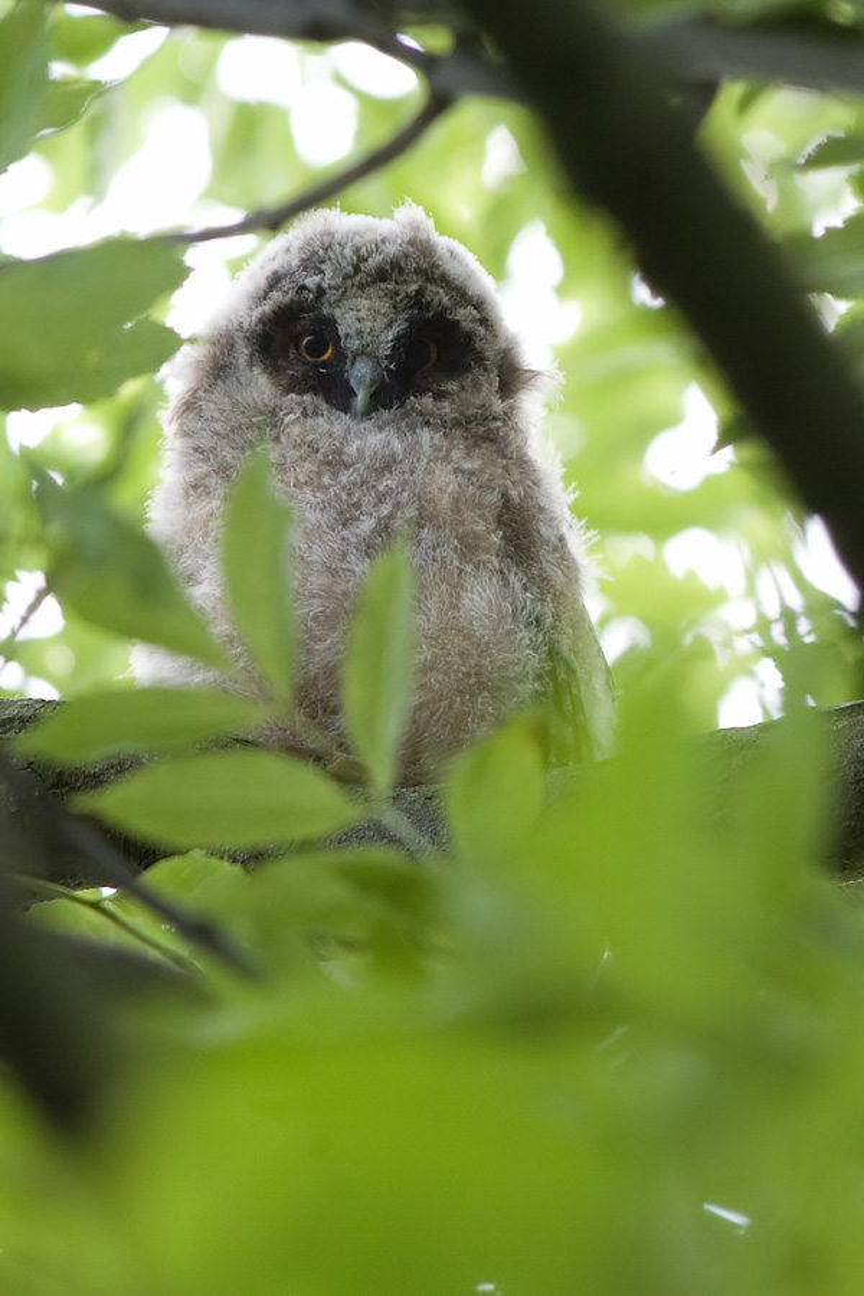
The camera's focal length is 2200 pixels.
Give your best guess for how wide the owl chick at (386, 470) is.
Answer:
Probably around 15.7cm.
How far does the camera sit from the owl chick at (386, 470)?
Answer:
The depth is 71.3cm.
